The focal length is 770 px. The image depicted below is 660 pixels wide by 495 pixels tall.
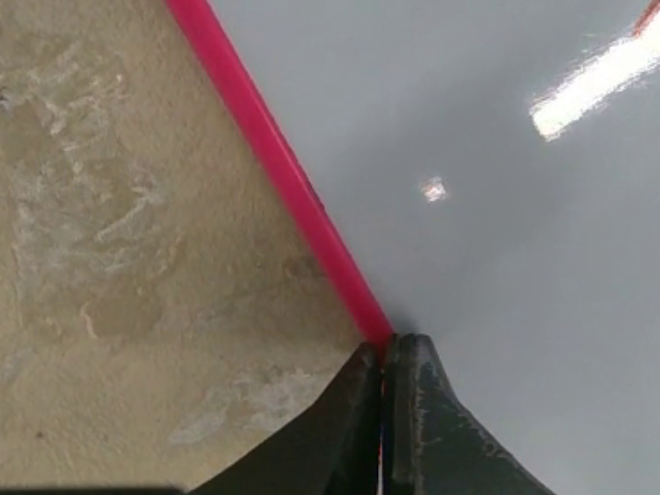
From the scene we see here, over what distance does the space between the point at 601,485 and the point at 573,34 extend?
103 mm

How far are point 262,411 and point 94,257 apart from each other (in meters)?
0.045

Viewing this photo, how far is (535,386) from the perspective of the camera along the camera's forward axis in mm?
155

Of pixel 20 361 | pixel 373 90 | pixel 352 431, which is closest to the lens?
pixel 352 431

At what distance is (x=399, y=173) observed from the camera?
13.3 cm

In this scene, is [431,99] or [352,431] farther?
[431,99]

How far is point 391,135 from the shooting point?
0.130 meters

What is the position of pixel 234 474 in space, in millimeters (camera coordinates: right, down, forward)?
(-10, 25, 88)

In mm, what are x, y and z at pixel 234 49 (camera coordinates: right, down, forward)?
(-15, -31, 123)

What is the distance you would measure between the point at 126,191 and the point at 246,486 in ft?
0.222

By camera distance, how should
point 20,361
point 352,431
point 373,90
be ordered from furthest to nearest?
point 20,361 > point 373,90 > point 352,431

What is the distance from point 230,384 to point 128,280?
0.029 meters

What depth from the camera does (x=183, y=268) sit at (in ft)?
0.464

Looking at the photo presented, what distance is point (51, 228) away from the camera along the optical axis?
0.450 ft

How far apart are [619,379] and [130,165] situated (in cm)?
10.4

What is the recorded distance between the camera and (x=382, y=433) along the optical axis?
11.5 centimetres

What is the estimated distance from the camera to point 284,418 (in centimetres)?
15.8

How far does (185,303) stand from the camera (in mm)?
145

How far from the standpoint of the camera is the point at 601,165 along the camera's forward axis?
13.3 centimetres

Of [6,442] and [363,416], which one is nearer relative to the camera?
[363,416]

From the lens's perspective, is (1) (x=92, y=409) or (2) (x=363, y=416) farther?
(1) (x=92, y=409)

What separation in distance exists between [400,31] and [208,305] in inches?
2.39

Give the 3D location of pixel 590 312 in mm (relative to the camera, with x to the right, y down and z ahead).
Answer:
(52, 13, 147)
